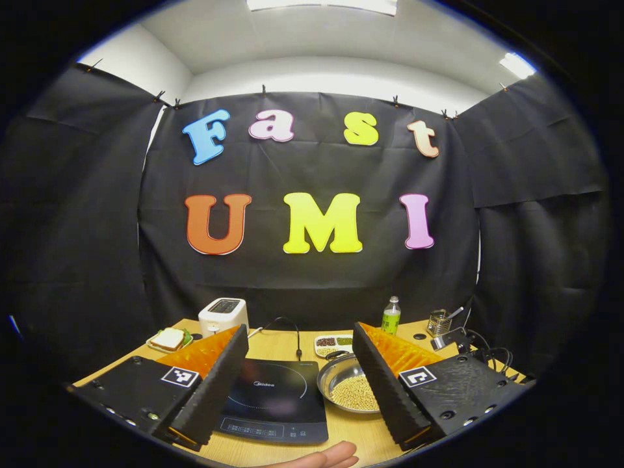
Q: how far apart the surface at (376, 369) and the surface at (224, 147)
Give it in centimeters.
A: 105.3 cm
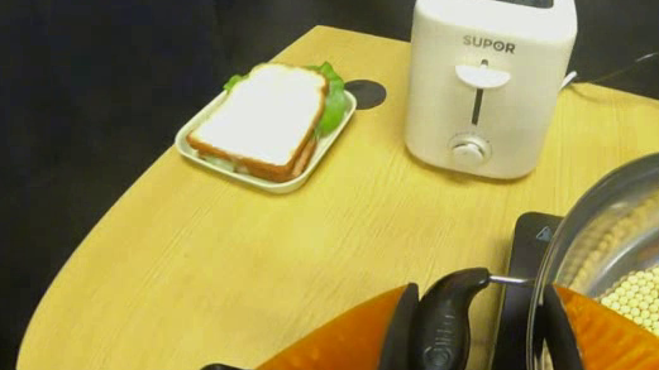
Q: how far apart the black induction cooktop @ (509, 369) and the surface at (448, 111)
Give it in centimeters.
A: 19.9 cm
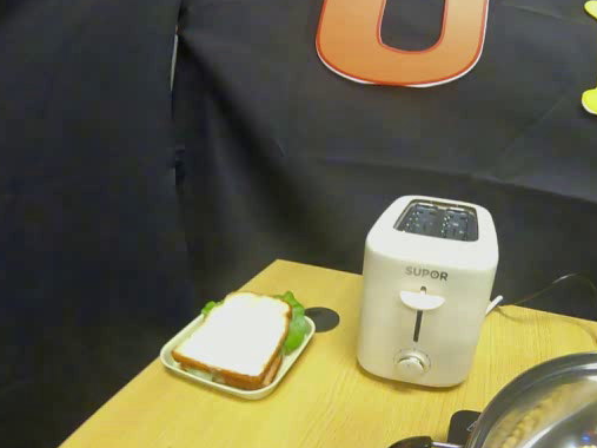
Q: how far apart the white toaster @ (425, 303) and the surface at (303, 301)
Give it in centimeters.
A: 23.3 cm
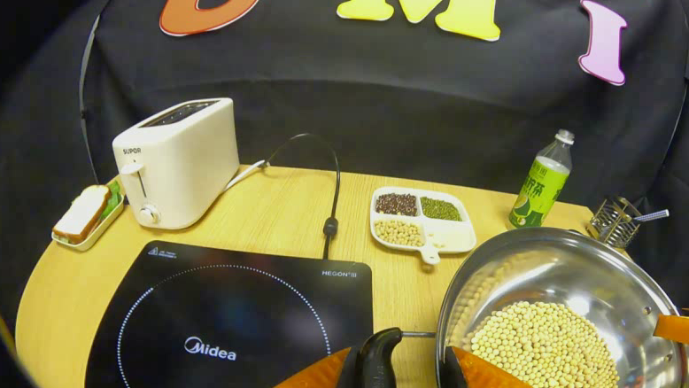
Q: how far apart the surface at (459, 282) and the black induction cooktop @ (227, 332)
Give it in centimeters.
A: 18.0 cm
